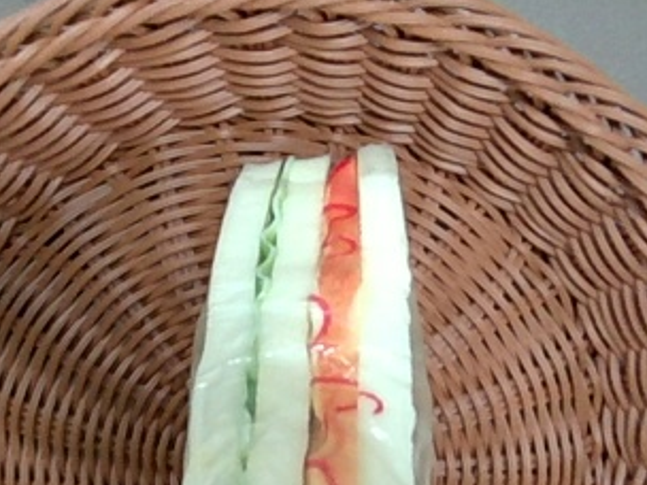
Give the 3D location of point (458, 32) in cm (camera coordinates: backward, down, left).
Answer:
(-21.6, -5.2, -3.4)

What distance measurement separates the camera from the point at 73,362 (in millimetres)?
260

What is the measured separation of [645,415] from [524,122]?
0.10 meters

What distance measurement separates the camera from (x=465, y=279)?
0.851 ft

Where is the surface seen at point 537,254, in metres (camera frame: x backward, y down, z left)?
(-0.263, 0.004, -0.067)

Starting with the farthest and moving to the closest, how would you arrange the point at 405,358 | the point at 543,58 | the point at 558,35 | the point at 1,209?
the point at 558,35, the point at 1,209, the point at 543,58, the point at 405,358

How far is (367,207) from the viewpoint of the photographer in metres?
0.22

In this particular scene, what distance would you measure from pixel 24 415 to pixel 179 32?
0.428 ft

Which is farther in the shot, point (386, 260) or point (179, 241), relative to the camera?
point (179, 241)

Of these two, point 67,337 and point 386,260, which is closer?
point 386,260

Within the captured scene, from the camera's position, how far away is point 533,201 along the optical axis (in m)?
0.25

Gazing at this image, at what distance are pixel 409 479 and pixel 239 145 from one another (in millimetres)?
125

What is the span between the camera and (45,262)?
260 mm

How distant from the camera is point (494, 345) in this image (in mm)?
259

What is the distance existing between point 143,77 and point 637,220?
0.461 ft

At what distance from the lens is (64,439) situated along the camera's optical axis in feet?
0.85

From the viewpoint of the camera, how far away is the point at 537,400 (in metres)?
0.26

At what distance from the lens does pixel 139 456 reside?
26.2 centimetres

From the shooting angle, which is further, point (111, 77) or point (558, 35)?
point (558, 35)

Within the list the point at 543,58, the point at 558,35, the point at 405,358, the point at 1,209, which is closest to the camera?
the point at 405,358

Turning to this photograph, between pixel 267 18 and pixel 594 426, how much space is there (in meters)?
0.16

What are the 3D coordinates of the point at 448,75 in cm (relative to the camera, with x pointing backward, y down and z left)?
(-22.7, -4.4, -3.3)
